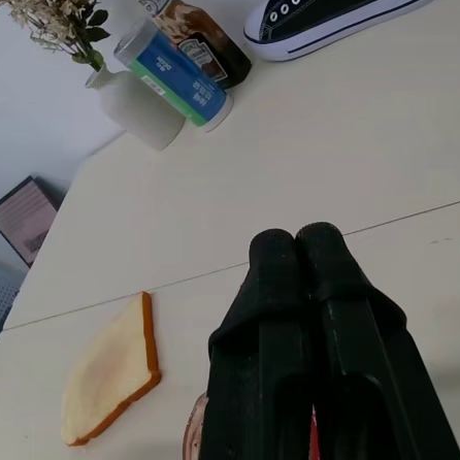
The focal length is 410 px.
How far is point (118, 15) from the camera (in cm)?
57.7
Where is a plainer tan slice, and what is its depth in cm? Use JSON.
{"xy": [109, 371], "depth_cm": 38.8}
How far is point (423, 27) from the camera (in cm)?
36.3
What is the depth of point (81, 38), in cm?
52.9
